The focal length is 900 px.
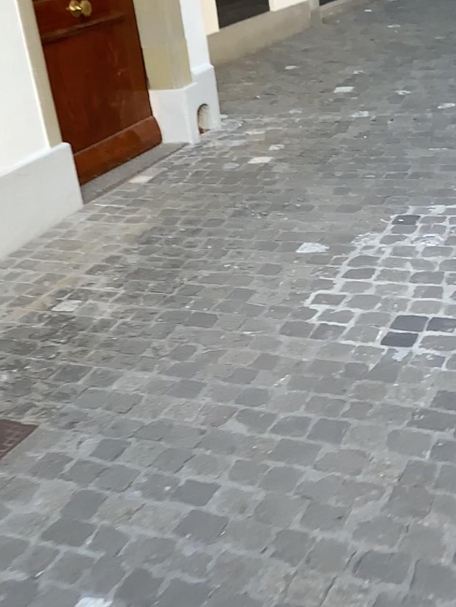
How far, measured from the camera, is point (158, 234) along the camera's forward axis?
148 inches

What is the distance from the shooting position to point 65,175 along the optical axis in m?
4.13

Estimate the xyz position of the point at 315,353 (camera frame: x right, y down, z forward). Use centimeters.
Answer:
(25, 15, 265)

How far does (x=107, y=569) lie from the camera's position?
190 centimetres

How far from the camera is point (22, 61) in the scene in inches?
153

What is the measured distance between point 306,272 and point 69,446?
119 centimetres

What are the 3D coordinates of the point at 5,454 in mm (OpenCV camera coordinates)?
(-593, 405, 2378)

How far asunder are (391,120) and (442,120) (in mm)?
265

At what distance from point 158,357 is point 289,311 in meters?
0.47

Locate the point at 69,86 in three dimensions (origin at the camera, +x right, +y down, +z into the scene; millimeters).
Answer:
(-775, -1058, 4450)

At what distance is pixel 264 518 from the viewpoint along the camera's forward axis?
1999 millimetres

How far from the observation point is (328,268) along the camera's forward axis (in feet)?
10.5

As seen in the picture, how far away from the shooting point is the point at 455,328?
2.69m

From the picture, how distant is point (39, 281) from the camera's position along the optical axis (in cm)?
346

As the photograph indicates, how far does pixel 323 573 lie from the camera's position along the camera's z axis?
5.96 feet
